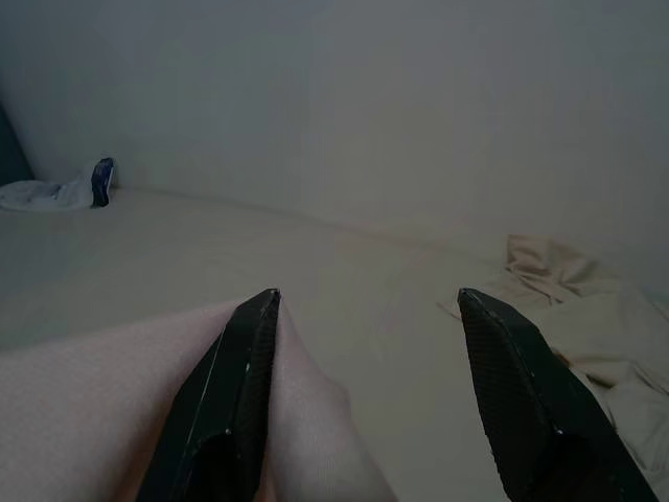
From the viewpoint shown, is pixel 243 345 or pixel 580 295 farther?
pixel 580 295

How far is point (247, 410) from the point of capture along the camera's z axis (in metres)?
0.07

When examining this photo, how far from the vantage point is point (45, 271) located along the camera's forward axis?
788 mm

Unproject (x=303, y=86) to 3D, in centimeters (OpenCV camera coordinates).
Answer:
(-6.1, -31.2, 84.2)

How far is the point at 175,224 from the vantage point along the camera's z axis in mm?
921

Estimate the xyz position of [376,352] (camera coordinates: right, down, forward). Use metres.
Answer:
(0.061, 0.156, 0.615)

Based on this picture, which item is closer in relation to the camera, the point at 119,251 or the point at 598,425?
the point at 598,425

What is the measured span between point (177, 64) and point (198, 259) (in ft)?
1.40

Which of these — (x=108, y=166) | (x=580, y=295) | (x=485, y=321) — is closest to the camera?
(x=485, y=321)

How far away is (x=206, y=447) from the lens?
65mm

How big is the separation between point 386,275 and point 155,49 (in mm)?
675

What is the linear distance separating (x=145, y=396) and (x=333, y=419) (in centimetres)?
3.7

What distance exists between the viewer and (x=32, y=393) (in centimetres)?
7.8

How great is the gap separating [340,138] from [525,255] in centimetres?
42.5

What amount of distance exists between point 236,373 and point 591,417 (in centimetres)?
5.8

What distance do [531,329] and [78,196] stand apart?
1.20m

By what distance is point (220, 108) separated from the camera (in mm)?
913

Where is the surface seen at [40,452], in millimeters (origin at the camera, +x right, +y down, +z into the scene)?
(-48, 34, 70)

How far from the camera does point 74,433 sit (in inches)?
2.78

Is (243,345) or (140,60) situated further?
(140,60)

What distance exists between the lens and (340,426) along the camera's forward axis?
88mm

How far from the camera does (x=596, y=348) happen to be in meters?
0.63

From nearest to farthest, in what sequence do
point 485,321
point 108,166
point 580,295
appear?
point 485,321 < point 580,295 < point 108,166
